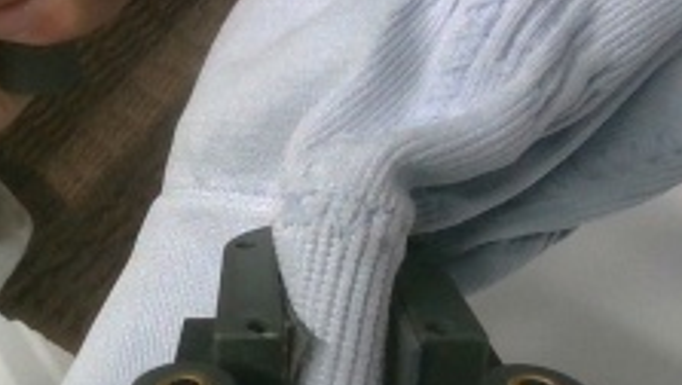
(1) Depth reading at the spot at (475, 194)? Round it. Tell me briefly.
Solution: Maybe 11 cm.
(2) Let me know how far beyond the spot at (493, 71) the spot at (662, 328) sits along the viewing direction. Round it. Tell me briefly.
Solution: About 17 cm.
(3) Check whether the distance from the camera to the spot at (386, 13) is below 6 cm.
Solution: no
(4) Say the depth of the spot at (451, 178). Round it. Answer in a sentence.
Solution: Its depth is about 10 cm.
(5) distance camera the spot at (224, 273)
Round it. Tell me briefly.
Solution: Looks like 9 cm.
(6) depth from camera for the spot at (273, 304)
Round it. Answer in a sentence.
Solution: I'd estimate 8 cm.
